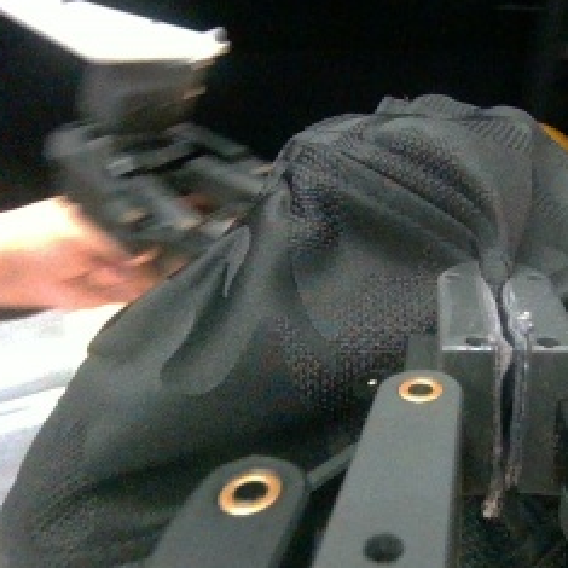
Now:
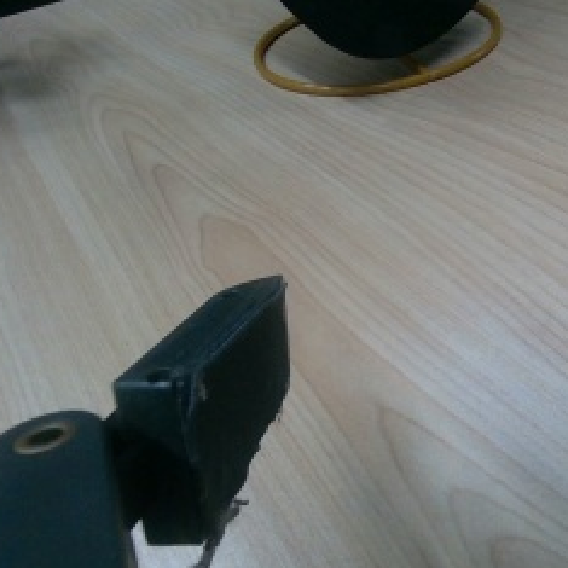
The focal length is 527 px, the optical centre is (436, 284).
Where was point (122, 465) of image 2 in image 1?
on the gripper
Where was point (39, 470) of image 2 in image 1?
on the gripper
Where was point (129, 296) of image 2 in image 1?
out of view
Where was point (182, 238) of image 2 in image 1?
out of view
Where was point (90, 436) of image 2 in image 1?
on the gripper
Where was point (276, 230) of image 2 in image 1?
out of view
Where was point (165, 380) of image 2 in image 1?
on the gripper
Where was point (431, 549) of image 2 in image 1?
out of view
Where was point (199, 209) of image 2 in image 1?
out of view
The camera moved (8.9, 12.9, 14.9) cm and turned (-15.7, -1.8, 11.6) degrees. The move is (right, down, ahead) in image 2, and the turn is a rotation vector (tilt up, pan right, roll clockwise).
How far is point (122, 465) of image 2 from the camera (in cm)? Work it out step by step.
Match in image 1: it moves with the camera, so can't triangulate
Depth ≈ 6.3 cm
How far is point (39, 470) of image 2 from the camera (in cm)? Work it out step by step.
Match in image 1: it moves with the camera, so can't triangulate
Depth ≈ 5.6 cm
